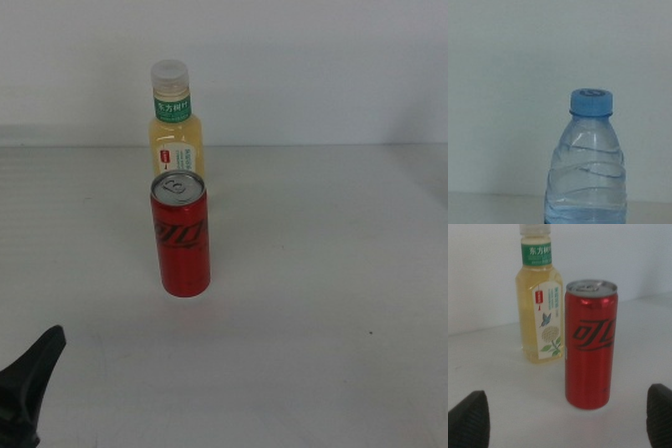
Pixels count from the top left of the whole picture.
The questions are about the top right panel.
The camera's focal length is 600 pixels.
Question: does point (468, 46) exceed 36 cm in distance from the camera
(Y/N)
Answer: Y

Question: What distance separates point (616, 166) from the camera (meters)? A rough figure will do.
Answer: 0.47 m

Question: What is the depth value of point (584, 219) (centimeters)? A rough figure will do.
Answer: 46 cm

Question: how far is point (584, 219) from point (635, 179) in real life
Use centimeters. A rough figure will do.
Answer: 22 cm

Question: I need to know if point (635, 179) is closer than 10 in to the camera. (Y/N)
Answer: N

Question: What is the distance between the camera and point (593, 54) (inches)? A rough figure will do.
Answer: 25 in

